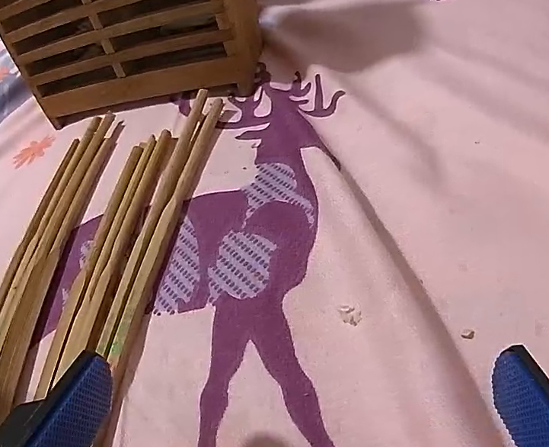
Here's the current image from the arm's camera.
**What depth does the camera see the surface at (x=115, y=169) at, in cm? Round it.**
24

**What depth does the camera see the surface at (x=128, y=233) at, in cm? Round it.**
20

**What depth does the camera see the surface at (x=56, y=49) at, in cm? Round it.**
24

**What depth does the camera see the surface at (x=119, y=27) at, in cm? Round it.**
23

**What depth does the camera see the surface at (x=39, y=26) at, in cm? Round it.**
23

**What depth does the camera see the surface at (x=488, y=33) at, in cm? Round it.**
23

